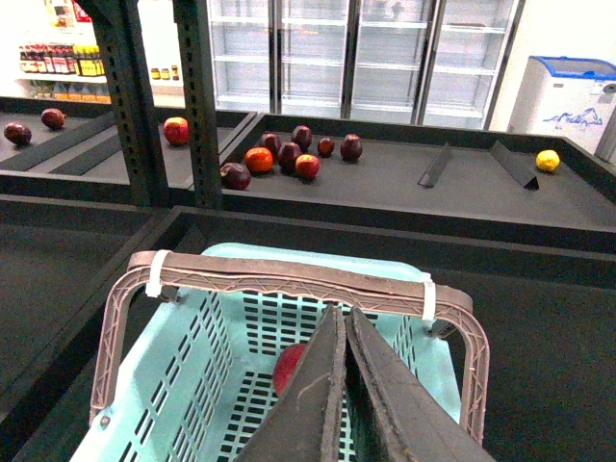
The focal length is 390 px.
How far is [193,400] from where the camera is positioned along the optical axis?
17.32 inches

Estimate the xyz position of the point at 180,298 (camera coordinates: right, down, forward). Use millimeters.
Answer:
(-137, 67, 413)

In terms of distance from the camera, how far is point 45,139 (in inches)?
55.13

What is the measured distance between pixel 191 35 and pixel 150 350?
0.550m

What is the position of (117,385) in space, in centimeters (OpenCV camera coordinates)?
(-15.6, 12.2, 31.3)

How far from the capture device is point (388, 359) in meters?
0.078

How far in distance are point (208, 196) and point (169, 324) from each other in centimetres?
49.4

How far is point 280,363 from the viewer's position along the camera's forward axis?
1.673ft

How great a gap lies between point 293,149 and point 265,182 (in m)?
0.146

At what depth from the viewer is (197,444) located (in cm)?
45.4

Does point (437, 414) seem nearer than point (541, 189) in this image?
Yes

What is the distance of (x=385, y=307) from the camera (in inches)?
10.75

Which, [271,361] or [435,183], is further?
[435,183]

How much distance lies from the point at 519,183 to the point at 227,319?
43.86 inches

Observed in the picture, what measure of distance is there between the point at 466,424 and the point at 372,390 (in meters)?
0.239

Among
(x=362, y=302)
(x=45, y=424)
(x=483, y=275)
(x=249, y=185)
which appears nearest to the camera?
(x=362, y=302)

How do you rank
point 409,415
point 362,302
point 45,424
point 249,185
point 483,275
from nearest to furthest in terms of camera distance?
point 409,415 → point 362,302 → point 45,424 → point 483,275 → point 249,185

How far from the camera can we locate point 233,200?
0.931m

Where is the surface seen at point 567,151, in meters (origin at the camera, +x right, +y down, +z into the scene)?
(0.965, -0.315, 1.415)

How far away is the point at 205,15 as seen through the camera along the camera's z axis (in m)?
0.677

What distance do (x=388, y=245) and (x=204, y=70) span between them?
492 mm

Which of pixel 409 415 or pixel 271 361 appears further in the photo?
pixel 271 361

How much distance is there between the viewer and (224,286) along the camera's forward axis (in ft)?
0.936
